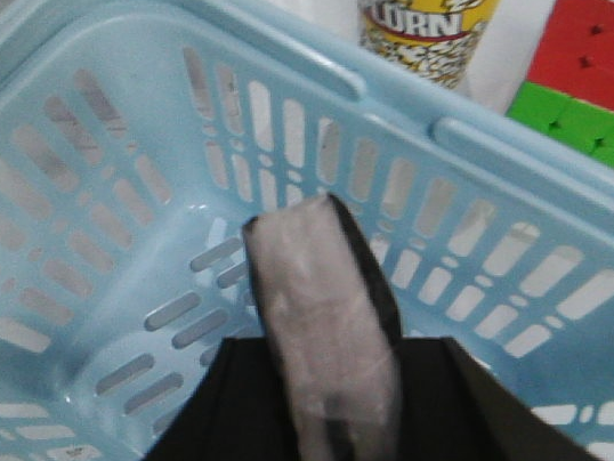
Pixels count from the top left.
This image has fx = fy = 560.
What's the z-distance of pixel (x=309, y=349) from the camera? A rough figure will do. Pixel (x=309, y=349) has a depth from the camera of 10 cm.
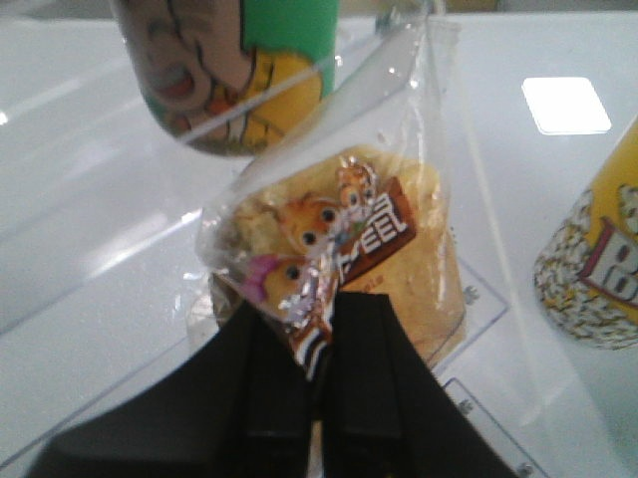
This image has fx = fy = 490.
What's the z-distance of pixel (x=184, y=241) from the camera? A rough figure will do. Pixel (x=184, y=241) has a depth from the camera of 36 cm.
